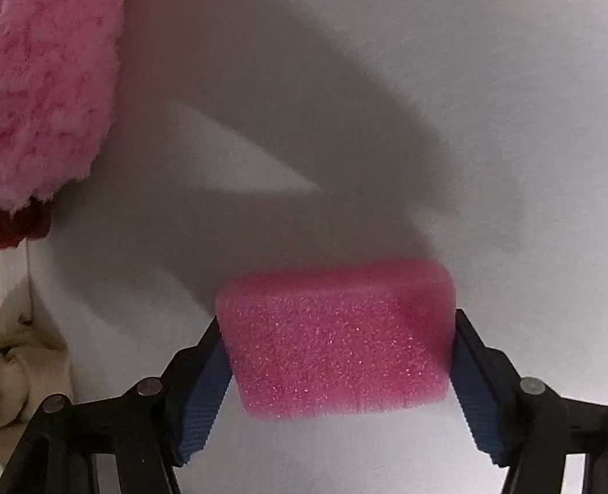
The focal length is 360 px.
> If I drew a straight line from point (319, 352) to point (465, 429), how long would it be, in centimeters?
10.4
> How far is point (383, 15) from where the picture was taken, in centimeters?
11.8
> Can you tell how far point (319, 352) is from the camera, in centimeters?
10.5
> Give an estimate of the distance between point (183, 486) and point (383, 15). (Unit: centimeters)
26.3
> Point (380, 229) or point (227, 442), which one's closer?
point (380, 229)
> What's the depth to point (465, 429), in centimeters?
14.8
